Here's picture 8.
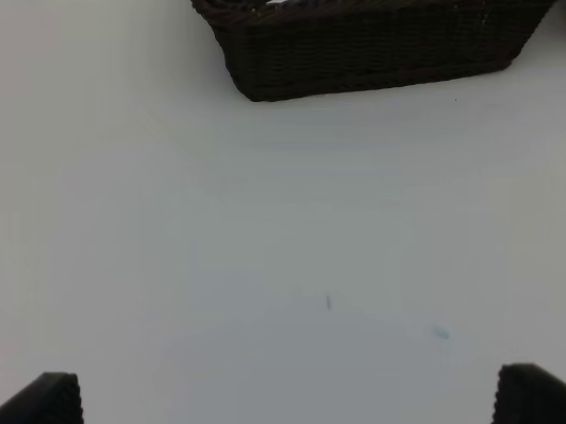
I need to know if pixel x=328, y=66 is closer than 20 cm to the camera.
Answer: no
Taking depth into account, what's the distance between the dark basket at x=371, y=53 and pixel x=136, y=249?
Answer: approximately 21.5 cm
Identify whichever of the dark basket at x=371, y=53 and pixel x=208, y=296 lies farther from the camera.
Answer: the dark basket at x=371, y=53
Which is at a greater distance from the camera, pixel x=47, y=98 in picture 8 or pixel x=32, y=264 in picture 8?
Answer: pixel x=47, y=98 in picture 8
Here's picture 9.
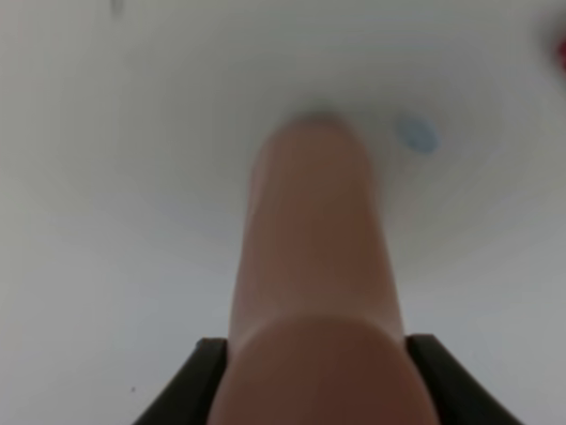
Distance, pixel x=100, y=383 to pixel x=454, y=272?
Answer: approximately 11.3 cm
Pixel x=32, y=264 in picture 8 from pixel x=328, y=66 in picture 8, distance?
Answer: approximately 24.6 cm
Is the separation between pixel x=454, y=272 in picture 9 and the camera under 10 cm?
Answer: no
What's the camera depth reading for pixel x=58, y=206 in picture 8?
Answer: approximately 44.1 cm
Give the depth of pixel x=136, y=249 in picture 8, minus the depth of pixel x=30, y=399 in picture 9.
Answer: 21.0 cm
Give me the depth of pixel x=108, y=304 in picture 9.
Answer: approximately 19.2 cm
